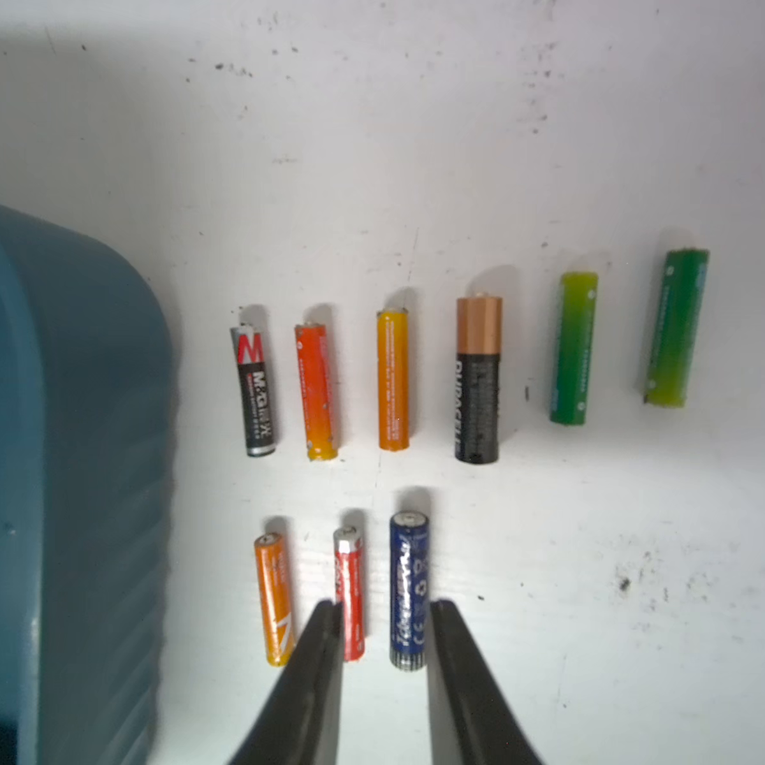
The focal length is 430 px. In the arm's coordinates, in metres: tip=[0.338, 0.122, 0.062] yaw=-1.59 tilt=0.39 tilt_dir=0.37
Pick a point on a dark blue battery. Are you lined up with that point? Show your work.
Dark blue battery: at (409, 524)
Spot straight below the gripper: (396, 532)
Gap right in the image ≈ 0.004 m
Gap up in the image ≈ 0.002 m
Image right, in the arm's axes = (cos(yaw), sin(yaw)) = (cos(-1.59), sin(-1.59)) = (-0.019, -1.000)
Image up, in the arm's axes = (-sin(yaw), cos(yaw)) = (1.000, -0.019)
Move = gap right × image right + gap up × image up = 0.004 × (-0.019, -1.000) + 0.002 × (1.000, -0.019) = (0.002, -0.004) m
Goal = tip + move = (0.338, 0.122) + (0.002, -0.004) = (0.340, 0.118) m
Length of the move = √(0.002² + (-0.004)²) = 0.004 m
Lined up (within 0.02 m)? 0.004 < 0.02, so yes
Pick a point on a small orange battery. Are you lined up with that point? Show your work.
Small orange battery: at (312, 333)
Spot straight below the gripper: (396, 532)
Gap right in the image ≈ -0.028 m
Gap up in the image ≈ 0.059 m
Image right, in the arm's axes = (cos(yaw), sin(yaw)) = (cos(-1.59), sin(-1.59)) = (-0.019, -1.000)
Image up, in the arm's axes = (-sin(yaw), cos(yaw)) = (1.000, -0.019)
Move = gap right × image right + gap up × image up = -0.028 × (-0.019, -1.000) + 0.059 × (1.000, -0.019) = (0.060, 0.027) m
Goal = tip + move = (0.338, 0.122) + (0.060, 0.027) = (0.398, 0.149) m
Length of the move = √(0.060² + 0.027²) = 0.066 m
Lined up (within 0.02 m)? 0.066 ≥ 0.02, so no
